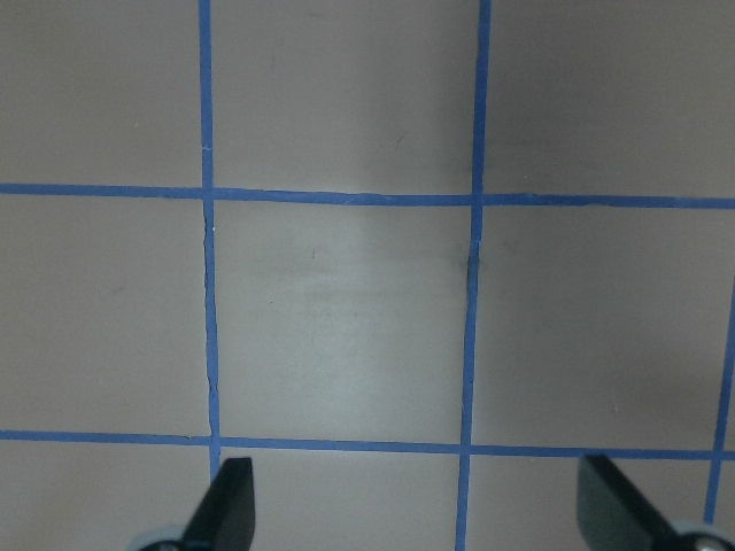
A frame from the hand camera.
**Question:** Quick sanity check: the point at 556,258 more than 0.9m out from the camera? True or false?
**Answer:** false

